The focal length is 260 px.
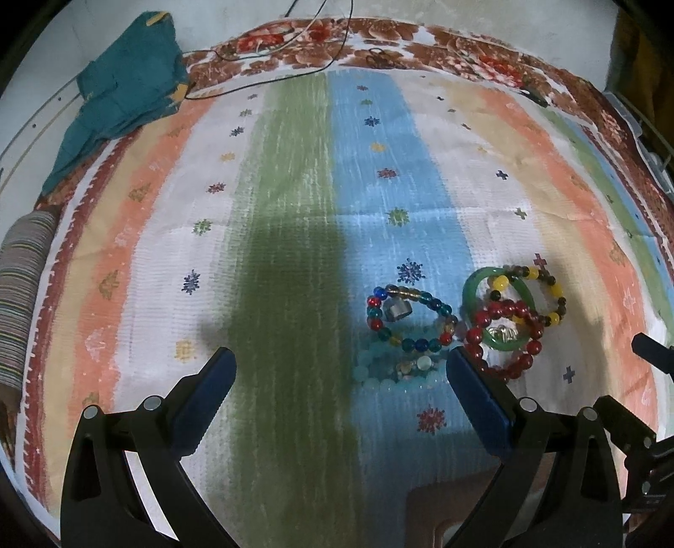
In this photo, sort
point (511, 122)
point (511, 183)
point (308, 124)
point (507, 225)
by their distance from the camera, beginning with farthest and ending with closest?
point (511, 122), point (308, 124), point (511, 183), point (507, 225)

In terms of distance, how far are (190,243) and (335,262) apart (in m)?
0.14

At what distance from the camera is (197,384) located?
3.05 inches

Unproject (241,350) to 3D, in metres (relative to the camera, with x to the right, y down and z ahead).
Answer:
(-0.074, 0.053, 0.176)

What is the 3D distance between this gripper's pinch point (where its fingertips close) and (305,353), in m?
0.06

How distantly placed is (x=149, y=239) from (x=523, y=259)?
385mm

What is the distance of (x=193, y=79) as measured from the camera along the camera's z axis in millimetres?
435

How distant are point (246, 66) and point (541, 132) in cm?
66.5

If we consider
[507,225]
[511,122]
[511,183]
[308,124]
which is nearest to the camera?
[507,225]

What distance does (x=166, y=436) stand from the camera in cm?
5.2

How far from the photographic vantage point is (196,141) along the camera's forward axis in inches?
11.89

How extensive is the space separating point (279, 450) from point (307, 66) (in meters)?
0.64

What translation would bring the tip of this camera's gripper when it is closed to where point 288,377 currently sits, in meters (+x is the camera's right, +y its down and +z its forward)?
(-0.036, 0.034, 0.037)

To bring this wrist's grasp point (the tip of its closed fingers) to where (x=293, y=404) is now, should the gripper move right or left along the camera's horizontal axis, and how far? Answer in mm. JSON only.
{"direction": "left", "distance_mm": 32}

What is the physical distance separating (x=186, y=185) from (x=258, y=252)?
15.2cm

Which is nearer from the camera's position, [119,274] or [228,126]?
[119,274]

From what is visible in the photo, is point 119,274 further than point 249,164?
No

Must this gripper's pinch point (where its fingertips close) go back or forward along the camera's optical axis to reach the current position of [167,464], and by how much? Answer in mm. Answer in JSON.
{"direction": "back", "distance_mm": 86}

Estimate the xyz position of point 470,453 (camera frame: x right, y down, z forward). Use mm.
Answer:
(95, 129, 140)

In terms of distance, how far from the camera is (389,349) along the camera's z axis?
178 mm

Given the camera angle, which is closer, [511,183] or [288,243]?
[288,243]

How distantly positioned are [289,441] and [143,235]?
0.26m

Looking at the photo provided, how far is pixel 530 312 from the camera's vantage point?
165 millimetres

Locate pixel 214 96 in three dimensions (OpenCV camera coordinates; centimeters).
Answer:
(-25.4, -36.2, 37.7)

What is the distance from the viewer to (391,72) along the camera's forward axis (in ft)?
1.33

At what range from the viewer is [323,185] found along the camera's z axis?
251mm

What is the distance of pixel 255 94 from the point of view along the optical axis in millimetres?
361
